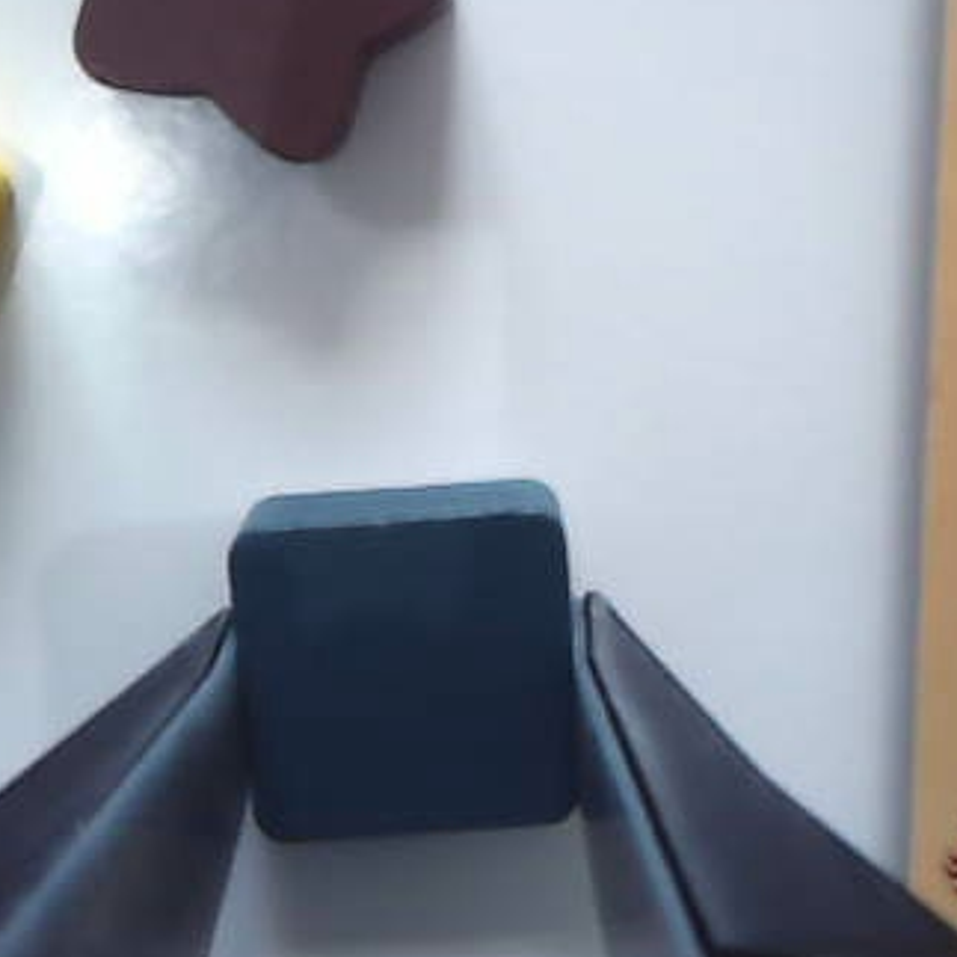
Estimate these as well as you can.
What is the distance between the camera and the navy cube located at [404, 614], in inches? 4.6 in
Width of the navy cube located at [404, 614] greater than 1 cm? yes
